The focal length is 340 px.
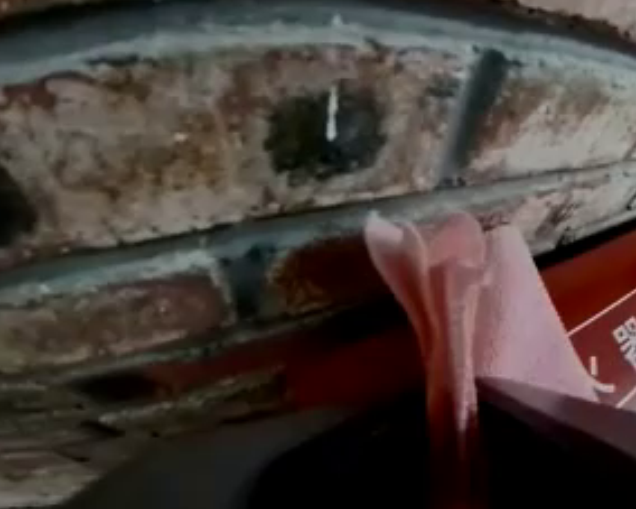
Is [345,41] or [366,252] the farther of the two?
[366,252]

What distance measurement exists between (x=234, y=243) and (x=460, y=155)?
7.2 centimetres

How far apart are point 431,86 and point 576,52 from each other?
1.96 inches

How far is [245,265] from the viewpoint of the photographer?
110 millimetres

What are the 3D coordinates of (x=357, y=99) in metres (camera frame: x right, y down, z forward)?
(0.007, -0.035, 0.072)

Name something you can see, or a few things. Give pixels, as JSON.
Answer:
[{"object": "cloth", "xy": [462, 321]}]

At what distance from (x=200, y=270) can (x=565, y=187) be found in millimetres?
154

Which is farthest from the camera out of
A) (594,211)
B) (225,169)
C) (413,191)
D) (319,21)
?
(594,211)

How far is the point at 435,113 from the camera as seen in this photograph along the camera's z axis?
0.259ft

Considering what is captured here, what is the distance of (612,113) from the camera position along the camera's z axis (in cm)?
9.1

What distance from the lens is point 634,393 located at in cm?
9.9

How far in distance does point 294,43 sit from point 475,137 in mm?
60

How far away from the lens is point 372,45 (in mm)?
62

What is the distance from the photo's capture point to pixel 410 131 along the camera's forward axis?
82 millimetres

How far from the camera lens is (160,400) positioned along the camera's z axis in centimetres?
18.0

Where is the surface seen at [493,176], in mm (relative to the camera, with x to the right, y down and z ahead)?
(61, -28, 106)

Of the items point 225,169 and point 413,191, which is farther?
point 413,191

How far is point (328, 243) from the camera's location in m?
0.112
